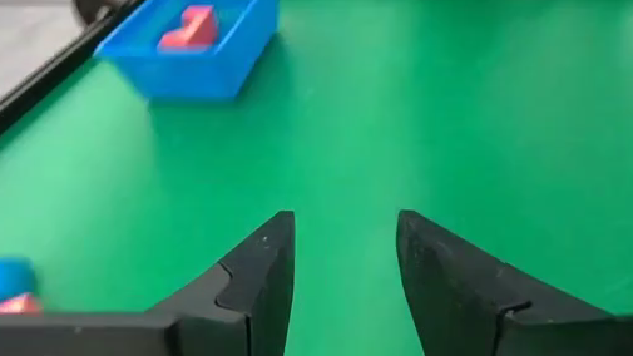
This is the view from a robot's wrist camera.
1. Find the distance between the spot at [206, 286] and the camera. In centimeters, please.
6.6
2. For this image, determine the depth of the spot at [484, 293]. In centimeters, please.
6.5
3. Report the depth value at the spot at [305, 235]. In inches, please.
9.2
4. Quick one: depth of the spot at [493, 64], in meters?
0.309
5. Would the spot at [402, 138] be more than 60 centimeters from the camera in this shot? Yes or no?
no
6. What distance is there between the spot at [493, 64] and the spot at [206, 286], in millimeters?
306
